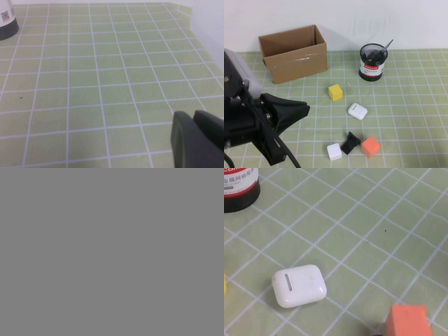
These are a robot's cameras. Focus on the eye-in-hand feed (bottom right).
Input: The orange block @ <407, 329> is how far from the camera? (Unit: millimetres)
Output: 405 mm
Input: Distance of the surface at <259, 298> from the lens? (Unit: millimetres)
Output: 455 mm
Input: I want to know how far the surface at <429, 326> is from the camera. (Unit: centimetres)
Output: 45.2 cm
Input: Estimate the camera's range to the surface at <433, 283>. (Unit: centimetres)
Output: 48.8 cm
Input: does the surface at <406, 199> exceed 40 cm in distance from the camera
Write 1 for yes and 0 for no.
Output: 1
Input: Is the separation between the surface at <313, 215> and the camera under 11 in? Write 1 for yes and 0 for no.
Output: 0
